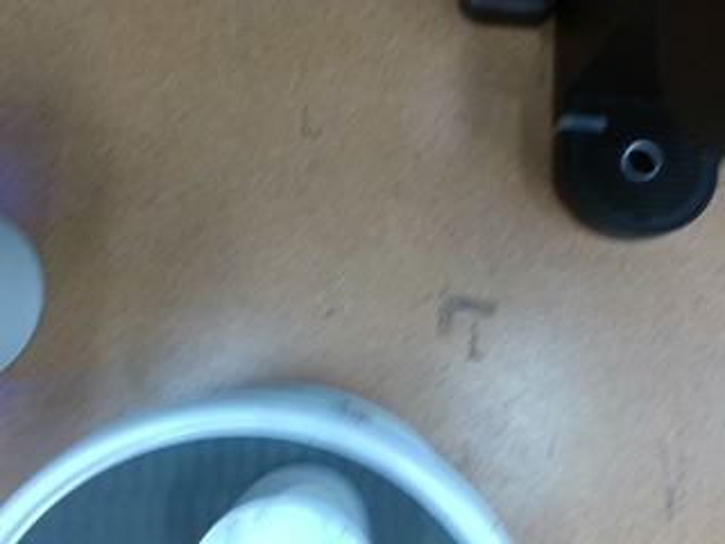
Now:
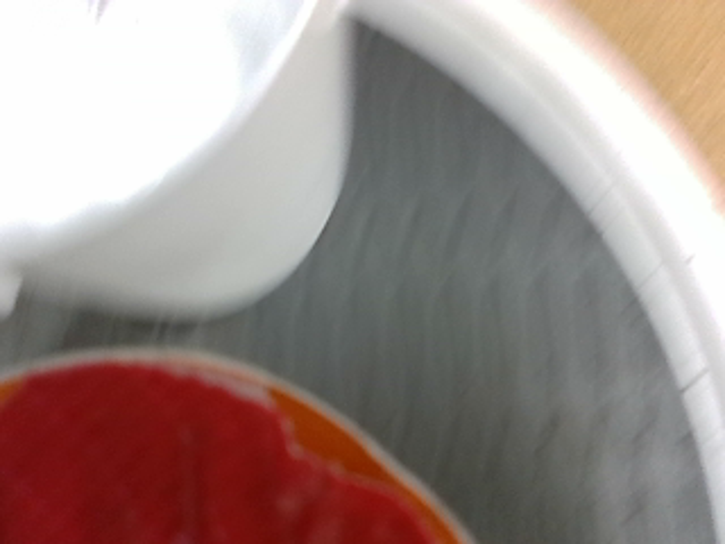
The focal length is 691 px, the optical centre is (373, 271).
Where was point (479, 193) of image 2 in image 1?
out of view
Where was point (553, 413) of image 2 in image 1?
out of view
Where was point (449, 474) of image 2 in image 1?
out of view
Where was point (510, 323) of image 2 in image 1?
out of view
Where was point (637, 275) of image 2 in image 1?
out of view
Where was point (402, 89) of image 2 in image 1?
[389, 510]
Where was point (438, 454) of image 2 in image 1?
out of view
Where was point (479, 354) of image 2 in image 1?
out of view
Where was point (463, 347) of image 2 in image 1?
out of view
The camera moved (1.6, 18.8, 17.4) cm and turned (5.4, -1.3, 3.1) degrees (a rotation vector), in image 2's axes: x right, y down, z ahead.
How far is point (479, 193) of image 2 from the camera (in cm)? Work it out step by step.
In image 1: out of view, so can't triangulate
Estimated depth ≈ 15.1 cm
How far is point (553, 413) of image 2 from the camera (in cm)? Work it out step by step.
In image 1: out of view, so can't triangulate
Estimated depth ≈ 14.4 cm
